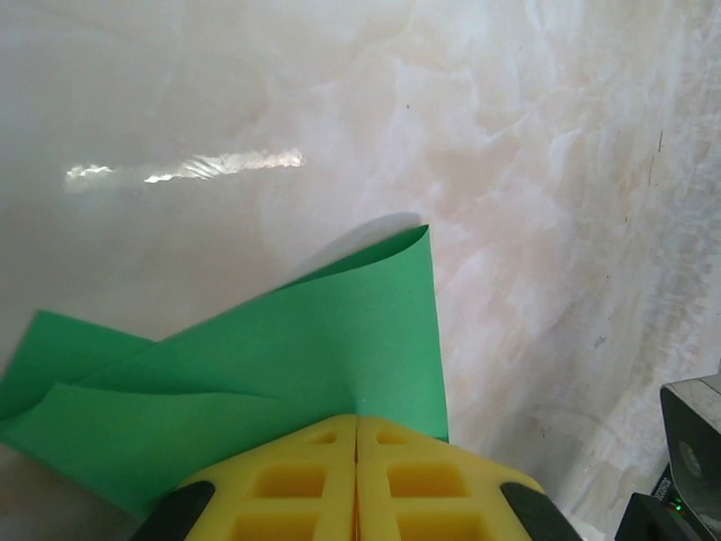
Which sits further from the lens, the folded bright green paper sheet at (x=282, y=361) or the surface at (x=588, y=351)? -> From the camera's viewpoint, the farther of the surface at (x=588, y=351) and the folded bright green paper sheet at (x=282, y=361) is the surface at (x=588, y=351).
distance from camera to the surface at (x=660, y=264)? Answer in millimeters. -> The distance from the camera to the surface at (x=660, y=264) comes out to 246 mm.
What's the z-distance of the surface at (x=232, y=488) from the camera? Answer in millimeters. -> Along the camera's viewing axis, the surface at (x=232, y=488) is 62 mm out.
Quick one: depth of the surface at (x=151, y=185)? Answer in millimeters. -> The range from the camera to the surface at (x=151, y=185) is 57 mm.
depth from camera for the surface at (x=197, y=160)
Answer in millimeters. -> Along the camera's viewing axis, the surface at (x=197, y=160) is 60 mm out.
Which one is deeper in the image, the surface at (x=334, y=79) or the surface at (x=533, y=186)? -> Between the surface at (x=334, y=79) and the surface at (x=533, y=186), the one that lies farther from the camera is the surface at (x=533, y=186).
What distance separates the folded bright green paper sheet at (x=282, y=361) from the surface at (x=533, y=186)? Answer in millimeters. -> Taking depth into account, the folded bright green paper sheet at (x=282, y=361) and the surface at (x=533, y=186) are 91 mm apart.
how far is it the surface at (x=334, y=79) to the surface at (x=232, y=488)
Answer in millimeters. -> Between the surface at (x=334, y=79) and the surface at (x=232, y=488), the distance is 65 mm.
